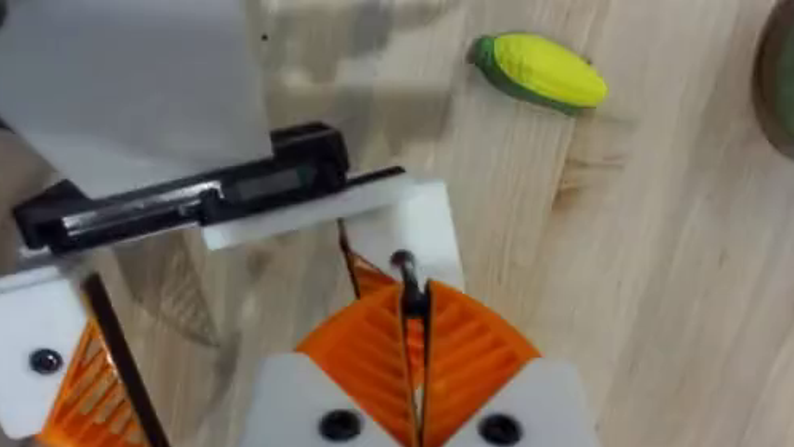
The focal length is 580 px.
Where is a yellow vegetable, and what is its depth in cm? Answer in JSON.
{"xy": [541, 72], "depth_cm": 35.2}
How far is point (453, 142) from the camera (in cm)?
38.5
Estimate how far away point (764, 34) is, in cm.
40.1
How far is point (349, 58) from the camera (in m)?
0.360
